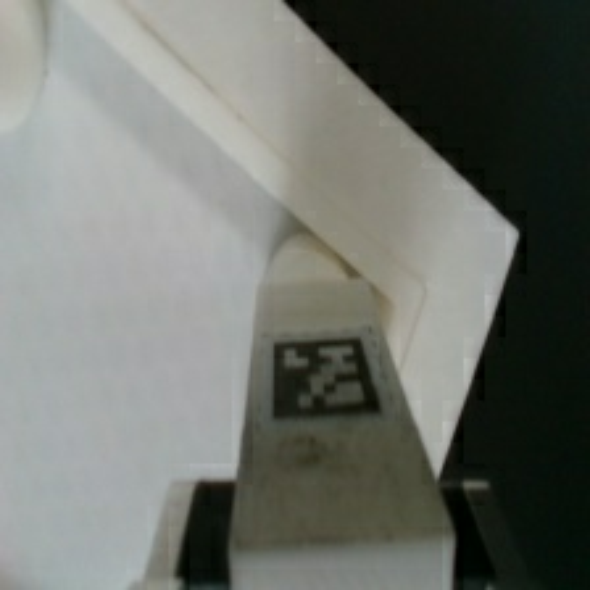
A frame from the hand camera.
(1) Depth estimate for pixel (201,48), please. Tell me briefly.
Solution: Around 4.4 inches.
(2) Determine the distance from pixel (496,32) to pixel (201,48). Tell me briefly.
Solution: ~3.8 inches
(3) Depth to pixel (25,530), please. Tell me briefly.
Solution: Maybe 6.3 inches.
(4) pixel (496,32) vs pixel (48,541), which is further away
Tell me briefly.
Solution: Pixel (48,541).
